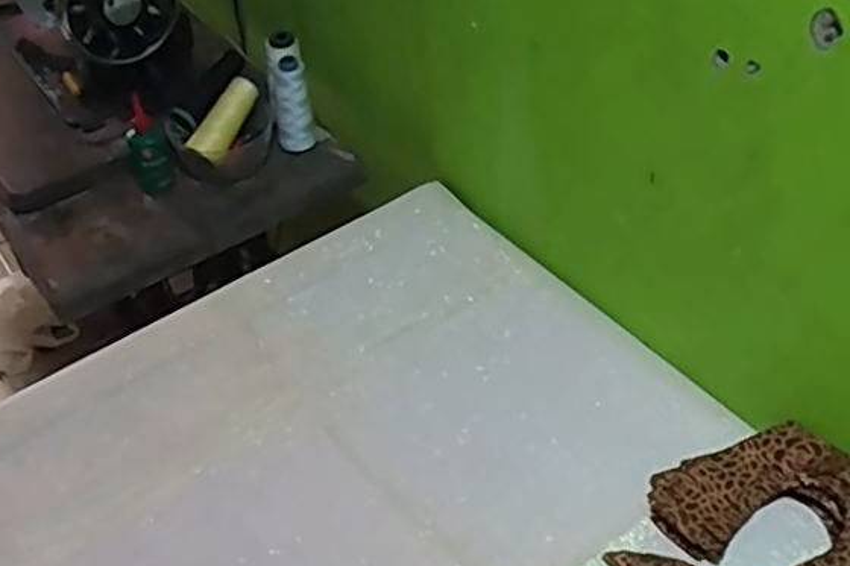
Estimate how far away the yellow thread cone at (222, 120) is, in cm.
97.8
